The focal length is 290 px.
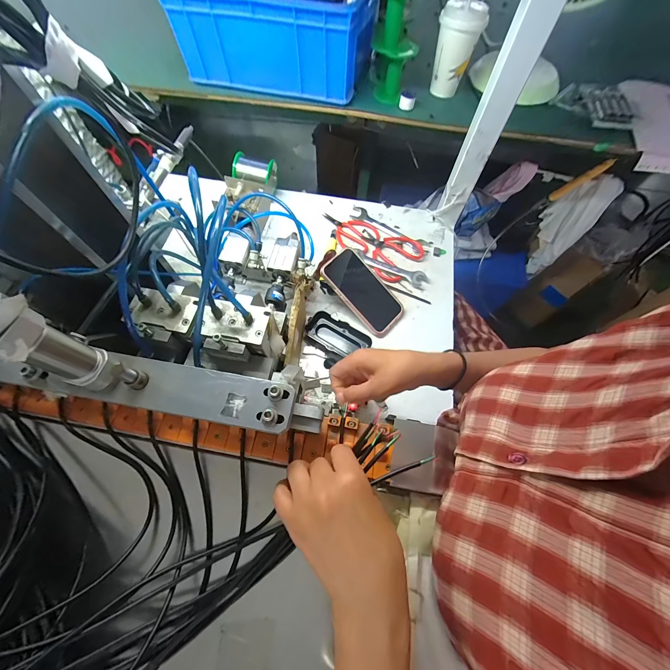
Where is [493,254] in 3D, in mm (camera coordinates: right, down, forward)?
(554, -281, 1009)

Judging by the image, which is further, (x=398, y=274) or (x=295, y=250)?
(x=398, y=274)

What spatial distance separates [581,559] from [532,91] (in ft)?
2.652

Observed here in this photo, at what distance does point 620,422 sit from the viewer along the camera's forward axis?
0.182 metres

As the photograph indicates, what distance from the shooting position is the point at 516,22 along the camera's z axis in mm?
365

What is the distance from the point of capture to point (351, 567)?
0.611 ft

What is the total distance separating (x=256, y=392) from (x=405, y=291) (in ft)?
1.244

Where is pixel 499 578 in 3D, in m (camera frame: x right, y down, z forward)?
(0.105, 0.156, 0.185)

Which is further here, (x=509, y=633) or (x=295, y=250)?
(x=295, y=250)

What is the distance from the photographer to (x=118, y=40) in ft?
3.806

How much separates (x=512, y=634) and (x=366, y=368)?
219 millimetres

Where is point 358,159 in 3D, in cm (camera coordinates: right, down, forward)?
(11.6, -86.1, 141.7)

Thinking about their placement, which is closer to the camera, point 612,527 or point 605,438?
point 612,527

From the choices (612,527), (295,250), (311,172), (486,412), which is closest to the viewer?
(612,527)

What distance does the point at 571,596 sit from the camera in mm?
156

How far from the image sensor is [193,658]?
231 millimetres

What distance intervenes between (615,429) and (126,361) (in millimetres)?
367

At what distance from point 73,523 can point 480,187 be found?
1.062 m

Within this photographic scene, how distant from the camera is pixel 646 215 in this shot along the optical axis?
1100mm

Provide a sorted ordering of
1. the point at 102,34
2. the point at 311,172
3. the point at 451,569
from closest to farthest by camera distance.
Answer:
the point at 451,569
the point at 102,34
the point at 311,172

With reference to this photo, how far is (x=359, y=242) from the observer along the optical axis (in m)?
0.582

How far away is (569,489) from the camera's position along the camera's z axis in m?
0.186

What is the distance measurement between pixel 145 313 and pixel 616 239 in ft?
4.337
